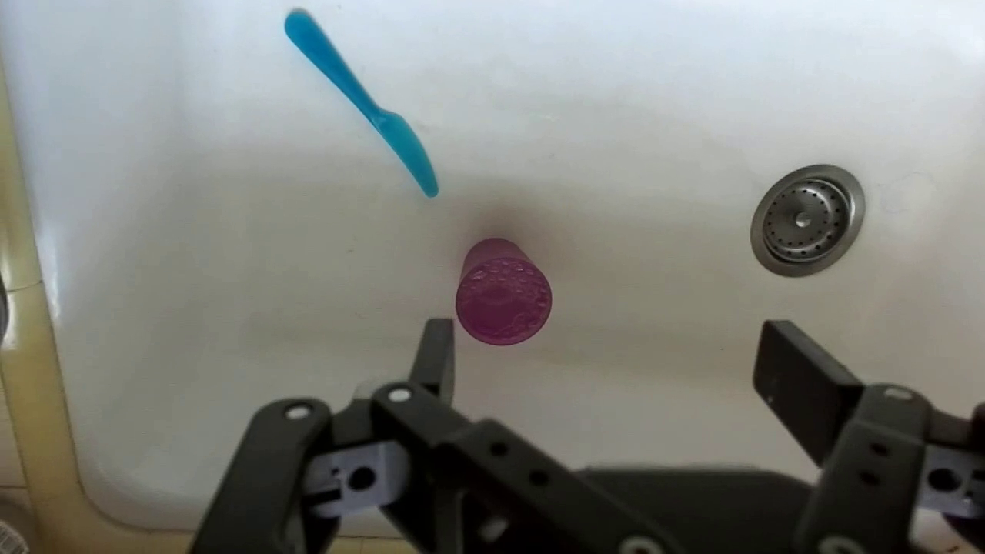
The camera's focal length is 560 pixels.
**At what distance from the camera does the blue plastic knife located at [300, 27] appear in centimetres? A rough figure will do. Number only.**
42

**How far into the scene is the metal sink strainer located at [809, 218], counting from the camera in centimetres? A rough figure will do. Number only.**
54

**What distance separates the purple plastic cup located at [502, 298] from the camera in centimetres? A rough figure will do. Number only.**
44

